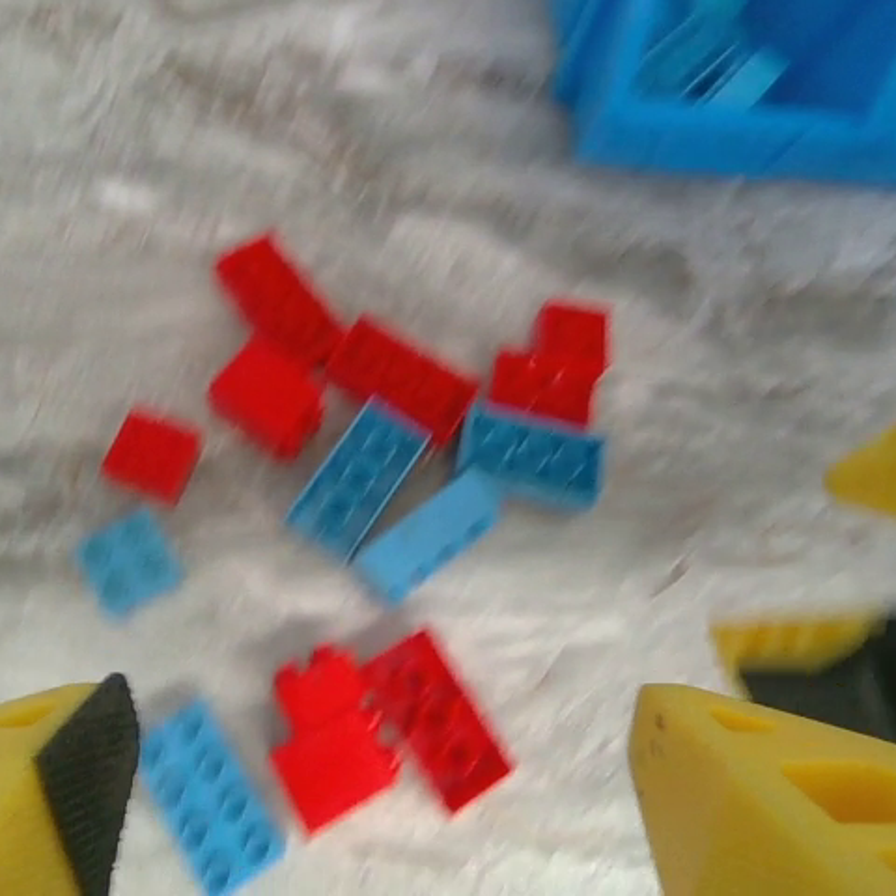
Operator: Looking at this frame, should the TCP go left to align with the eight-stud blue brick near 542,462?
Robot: no
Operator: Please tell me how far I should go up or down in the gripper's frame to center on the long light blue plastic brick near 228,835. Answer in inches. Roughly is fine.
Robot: down: 6 inches
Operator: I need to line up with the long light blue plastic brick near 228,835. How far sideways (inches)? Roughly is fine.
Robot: left: 2 inches
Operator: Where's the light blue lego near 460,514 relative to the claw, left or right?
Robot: right
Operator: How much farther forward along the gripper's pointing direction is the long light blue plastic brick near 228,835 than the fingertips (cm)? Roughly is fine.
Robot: 11 centimeters
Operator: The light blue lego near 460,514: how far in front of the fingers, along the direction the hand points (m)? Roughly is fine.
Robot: 0.19 meters
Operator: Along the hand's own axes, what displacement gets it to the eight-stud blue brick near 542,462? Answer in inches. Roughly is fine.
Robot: right: 3 inches / down: 3 inches / forward: 9 inches
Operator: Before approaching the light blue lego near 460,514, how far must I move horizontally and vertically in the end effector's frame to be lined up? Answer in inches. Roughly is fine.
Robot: right: 1 inch / down: 3 inches
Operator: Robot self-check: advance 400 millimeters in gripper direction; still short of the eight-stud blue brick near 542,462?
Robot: no
